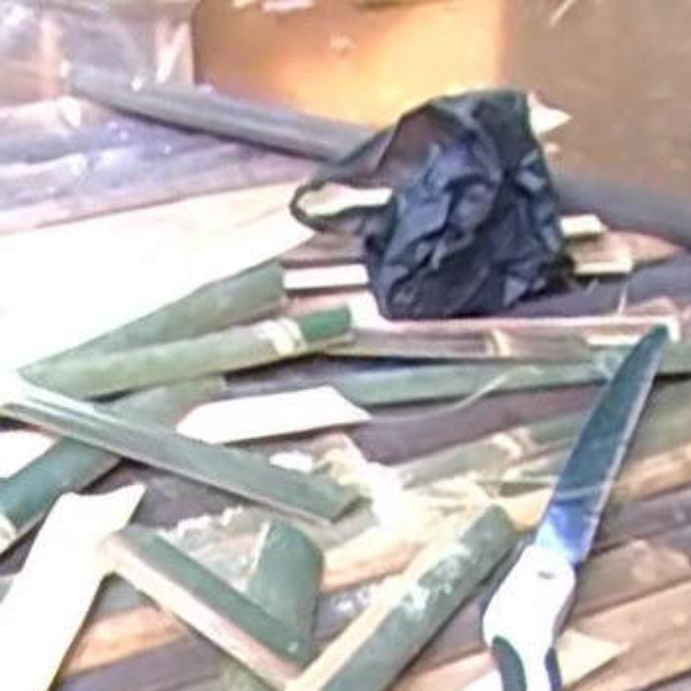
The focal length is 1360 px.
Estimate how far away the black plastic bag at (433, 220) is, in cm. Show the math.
Opposite edges: (292, 214), (540, 138)
Actual span ≈ 20.2 cm
Span in pixels = √((540 - 292)² + (214 - 138)²) = 259 px
Distance = focal length · actual span / span in pixels = 1360 · 20.2 / 259 = 106.1 cm
